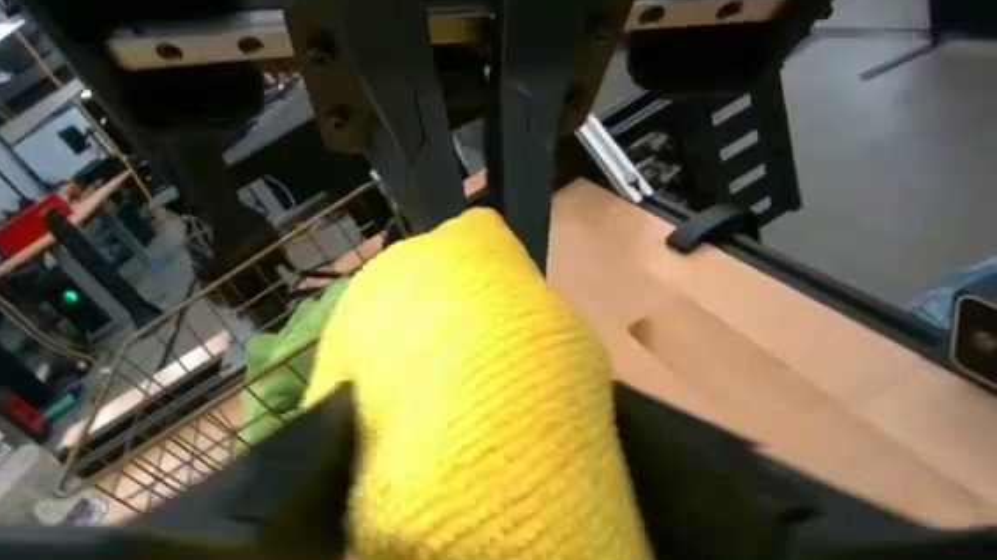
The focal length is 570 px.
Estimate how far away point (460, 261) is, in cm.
10.2
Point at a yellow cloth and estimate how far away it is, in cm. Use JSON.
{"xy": [494, 511], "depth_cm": 7.2}
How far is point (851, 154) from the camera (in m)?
1.775
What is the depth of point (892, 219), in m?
1.492
